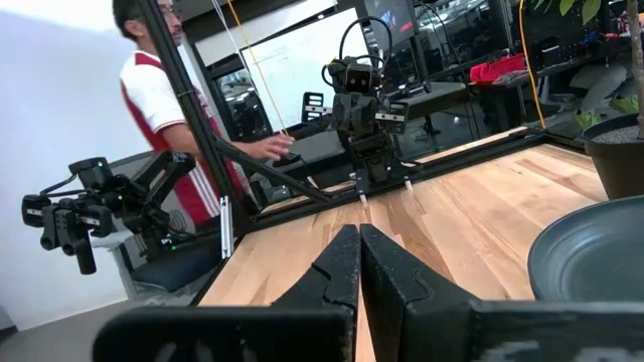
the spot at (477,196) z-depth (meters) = 0.59
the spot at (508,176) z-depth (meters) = 0.62
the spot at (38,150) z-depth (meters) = 2.70
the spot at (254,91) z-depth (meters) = 3.66
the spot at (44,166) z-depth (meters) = 2.72
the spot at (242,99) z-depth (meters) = 3.72
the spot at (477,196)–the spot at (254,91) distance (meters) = 3.44
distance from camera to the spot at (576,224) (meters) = 0.27
